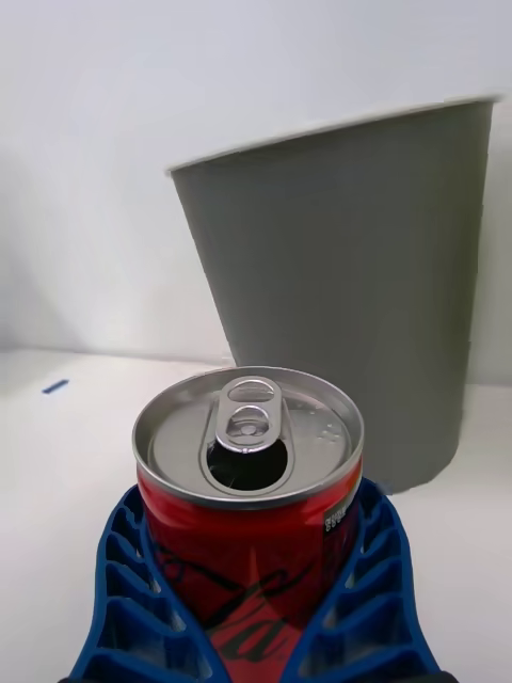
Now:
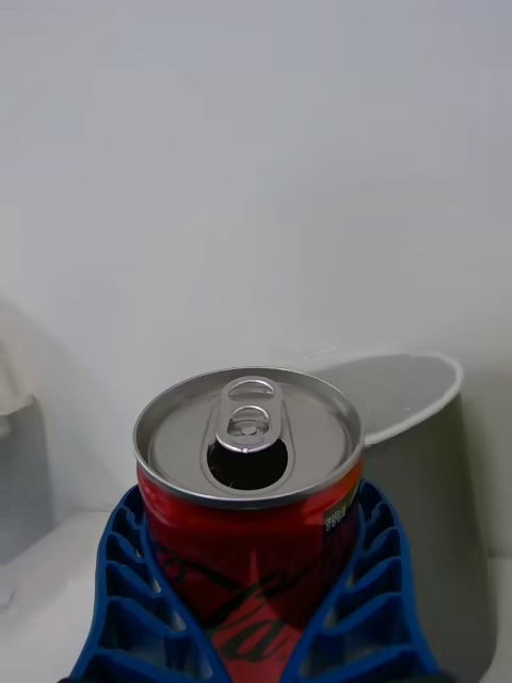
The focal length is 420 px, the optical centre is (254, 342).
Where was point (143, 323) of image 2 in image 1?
[90, 98]
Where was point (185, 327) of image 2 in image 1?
[142, 101]
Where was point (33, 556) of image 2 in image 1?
out of view
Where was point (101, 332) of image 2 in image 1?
[38, 113]
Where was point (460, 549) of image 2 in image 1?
[451, 320]
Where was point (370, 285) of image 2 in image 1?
[387, 20]
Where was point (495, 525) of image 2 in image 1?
[470, 350]
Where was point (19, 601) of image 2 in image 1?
out of view
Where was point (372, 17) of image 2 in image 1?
out of view
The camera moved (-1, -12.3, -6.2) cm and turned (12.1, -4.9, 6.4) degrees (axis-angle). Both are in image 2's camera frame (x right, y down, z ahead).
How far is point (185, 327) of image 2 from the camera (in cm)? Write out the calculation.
In image 1: (142, 101)
Lens distortion: small
With the camera's turn undone = (142, 101) rotated by (-12.1, 4.9, -6.4) degrees = (169, 221)
Disparity in y = 221 − 327 = -106 px
Pixels from centre = 221 − 342 = -121 px
Depth = (focal length × move down − pixels from centre × move ahead) / disparity = (420 × (-12.3) − (-121) × (-6.2)) / (-106) = (-5166 − 750.2) / (-106) = -5916.2 / (-106) = 55.8 cm
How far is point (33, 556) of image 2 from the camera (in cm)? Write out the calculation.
In image 1: out of view, so can't triangulate
Depth ≈ 74.0 cm
